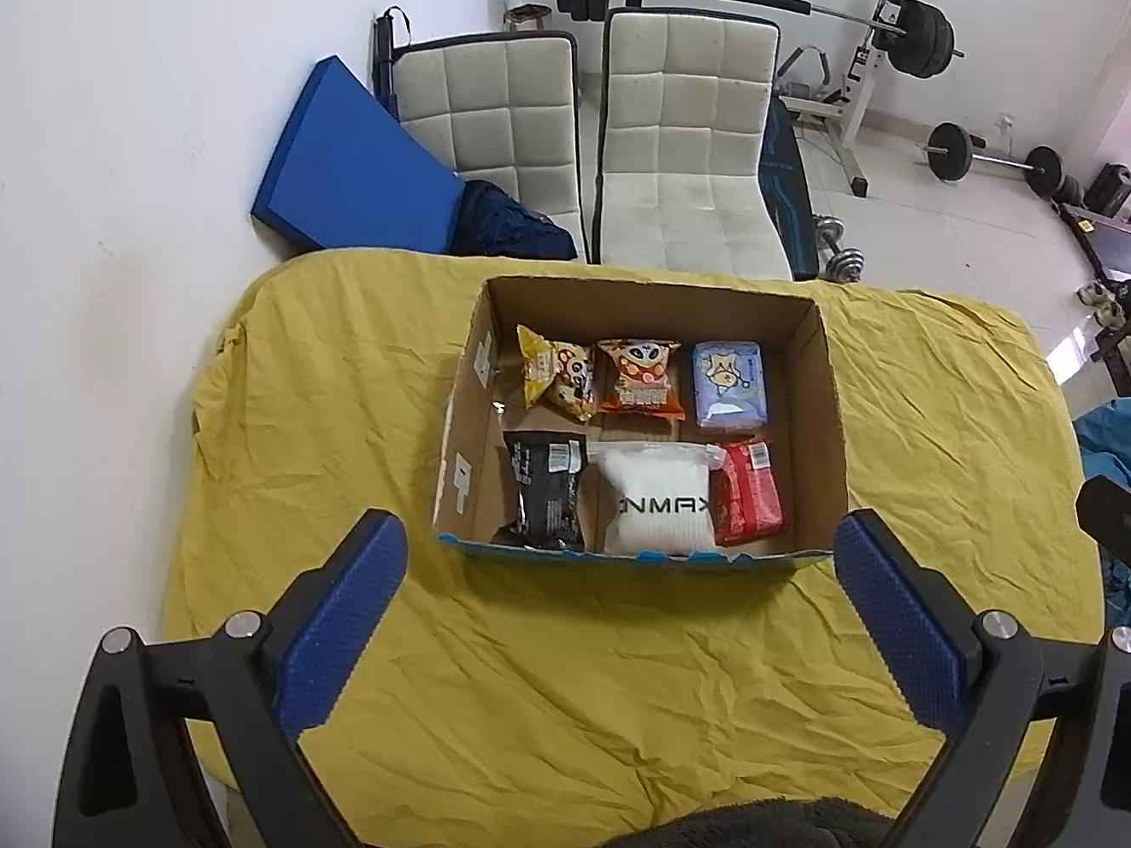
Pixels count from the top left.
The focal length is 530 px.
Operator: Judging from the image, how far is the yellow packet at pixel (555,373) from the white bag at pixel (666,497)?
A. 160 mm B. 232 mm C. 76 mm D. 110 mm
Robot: A. 160 mm
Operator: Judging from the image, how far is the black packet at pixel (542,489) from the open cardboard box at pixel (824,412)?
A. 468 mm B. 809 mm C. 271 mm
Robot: C. 271 mm
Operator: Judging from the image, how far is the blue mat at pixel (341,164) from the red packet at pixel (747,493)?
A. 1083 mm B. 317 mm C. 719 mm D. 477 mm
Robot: C. 719 mm
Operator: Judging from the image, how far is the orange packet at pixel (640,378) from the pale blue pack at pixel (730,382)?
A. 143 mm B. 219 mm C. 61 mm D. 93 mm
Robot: D. 93 mm
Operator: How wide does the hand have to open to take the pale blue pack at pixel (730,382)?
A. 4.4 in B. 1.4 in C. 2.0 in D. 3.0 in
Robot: D. 3.0 in
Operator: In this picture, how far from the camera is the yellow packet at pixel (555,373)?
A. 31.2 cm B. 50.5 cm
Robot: B. 50.5 cm
